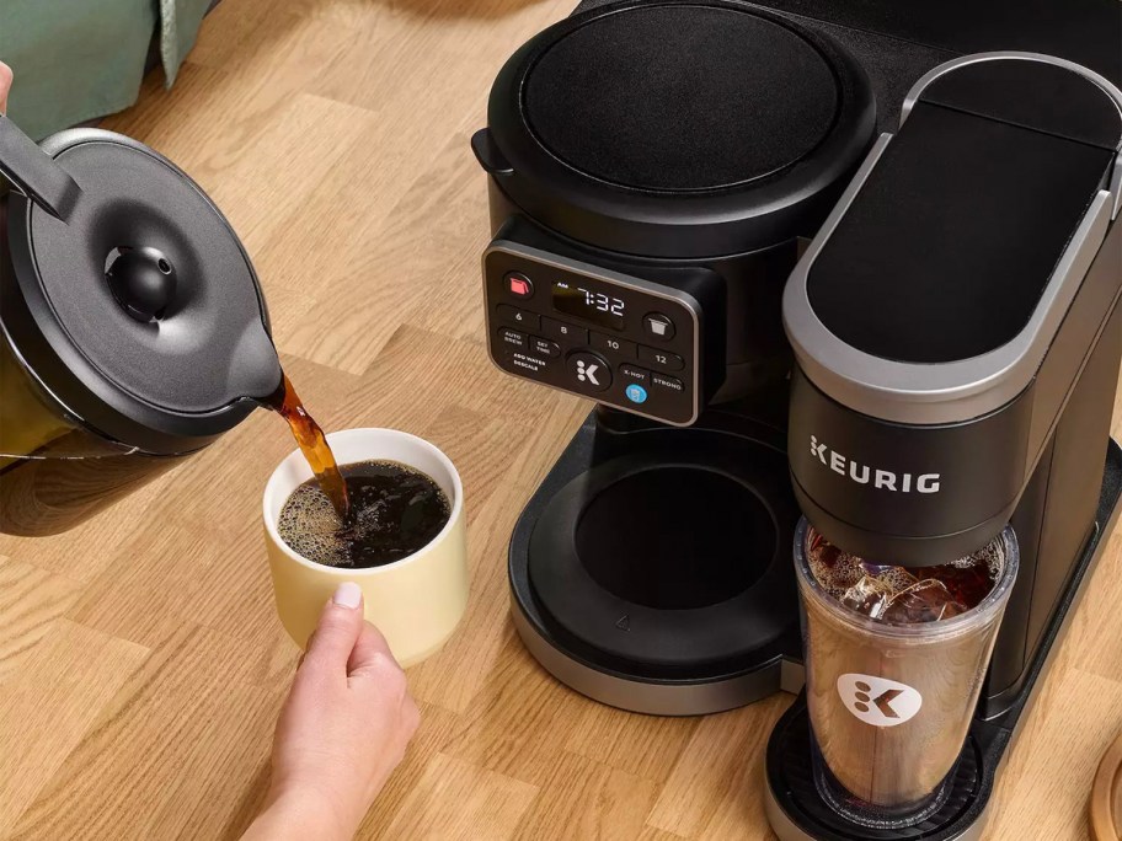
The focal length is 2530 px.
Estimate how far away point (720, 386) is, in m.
1.10
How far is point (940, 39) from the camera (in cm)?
116.5
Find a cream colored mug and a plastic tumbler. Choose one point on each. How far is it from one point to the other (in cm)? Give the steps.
Cream colored mug: at (391, 587), depth ~ 109.2 cm
Plastic tumbler: at (893, 695), depth ~ 107.8 cm
Difference in the image plane ~ 22.0 cm
Depth difference = 109.2 - 107.8 = 1.4 cm
Total distance = sqrt(difference in the image plane**2 + depth difference**2) = sqrt(22.0**2 + 1.4**2) = 22.0 cm
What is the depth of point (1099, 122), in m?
1.02
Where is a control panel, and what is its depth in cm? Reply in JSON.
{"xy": [592, 331], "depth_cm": 107.6}
